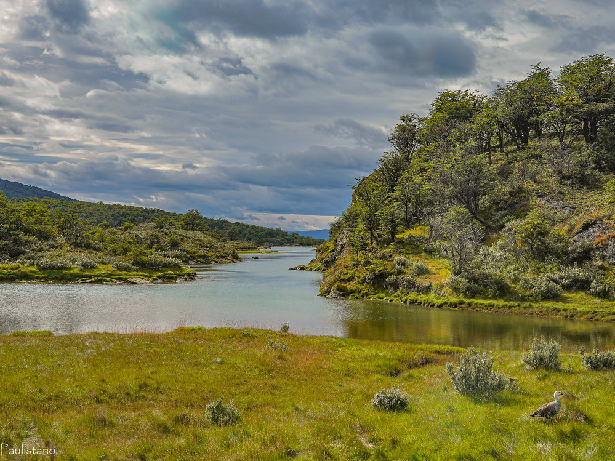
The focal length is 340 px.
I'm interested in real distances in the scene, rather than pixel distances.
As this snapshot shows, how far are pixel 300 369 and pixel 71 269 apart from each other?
77583 mm

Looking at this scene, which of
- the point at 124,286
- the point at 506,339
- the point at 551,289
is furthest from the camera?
the point at 124,286

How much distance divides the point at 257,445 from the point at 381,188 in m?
74.7

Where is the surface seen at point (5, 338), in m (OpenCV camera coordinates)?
(-19.61, 7.02, 22.52)

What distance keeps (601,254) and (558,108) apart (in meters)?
35.7

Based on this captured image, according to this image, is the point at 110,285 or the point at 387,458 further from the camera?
the point at 110,285

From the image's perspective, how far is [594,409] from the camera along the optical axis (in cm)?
788

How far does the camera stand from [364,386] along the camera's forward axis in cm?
1494

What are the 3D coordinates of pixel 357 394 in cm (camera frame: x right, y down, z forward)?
(198, 641, 1309)

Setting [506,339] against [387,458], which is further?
[506,339]

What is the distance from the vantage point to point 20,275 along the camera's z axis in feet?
226

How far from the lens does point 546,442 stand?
6.24 metres

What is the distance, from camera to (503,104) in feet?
237

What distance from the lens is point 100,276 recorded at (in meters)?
74.1

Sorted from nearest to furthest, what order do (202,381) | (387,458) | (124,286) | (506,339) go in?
(387,458)
(202,381)
(506,339)
(124,286)

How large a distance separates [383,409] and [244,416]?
420cm

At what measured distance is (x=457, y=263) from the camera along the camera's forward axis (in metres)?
48.7

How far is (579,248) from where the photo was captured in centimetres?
4165

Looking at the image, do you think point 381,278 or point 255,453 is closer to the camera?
point 255,453

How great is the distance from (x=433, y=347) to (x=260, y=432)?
19041mm

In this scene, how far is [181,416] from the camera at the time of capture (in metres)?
10.0

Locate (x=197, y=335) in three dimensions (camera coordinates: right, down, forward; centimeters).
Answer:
(-831, 801, 2595)

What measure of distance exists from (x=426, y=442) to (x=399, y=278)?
48909 millimetres
